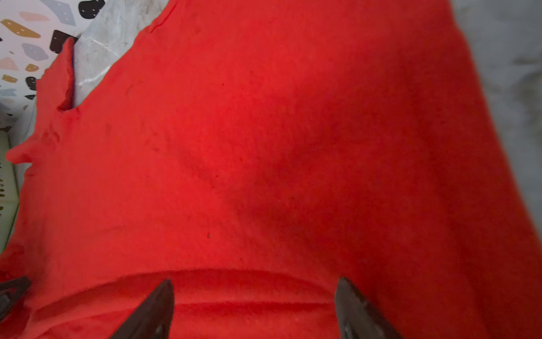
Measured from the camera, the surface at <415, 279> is 9 cm away.
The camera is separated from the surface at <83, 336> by 20 cm.
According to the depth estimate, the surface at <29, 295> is 28 cm from the camera.
